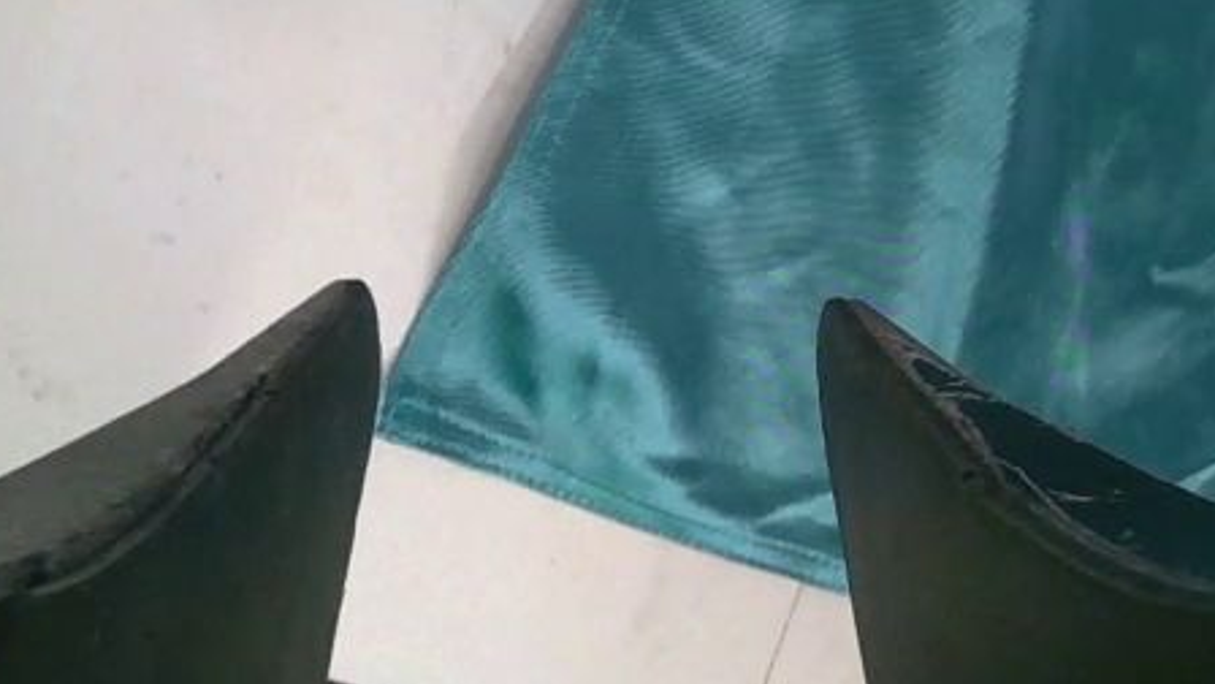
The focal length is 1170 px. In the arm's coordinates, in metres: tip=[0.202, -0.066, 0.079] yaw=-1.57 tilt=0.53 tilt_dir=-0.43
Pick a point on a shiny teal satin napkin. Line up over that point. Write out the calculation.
Shiny teal satin napkin: pixel (1156, 36)
Going straight down, the gripper lands at: (496, 137)
Offset right in the picture ≈ 0.136 m
Offset up in the picture ≈ 0.011 m
Picture right, in the arm's axes = (cos(yaw), sin(yaw)) = (cos(-1.57), sin(-1.57)) = (0.001, -1.000)
Picture up, in the arm's axes = (-sin(yaw), cos(yaw)) = (1.000, 0.001)
Move = offset right × picture right + offset up × picture up = 0.136 × (0.001, -1.000) + 0.011 × (1.000, 0.001) = (0.011, -0.136) m
Goal = tip + move = (0.202, -0.066) + (0.011, -0.136) = (0.213, -0.202) m
Length of the move = √(0.011² + (-0.136)²) = 0.136 m
Already lined up (within 0.02 m)? 0.136 ≥ 0.02, so no
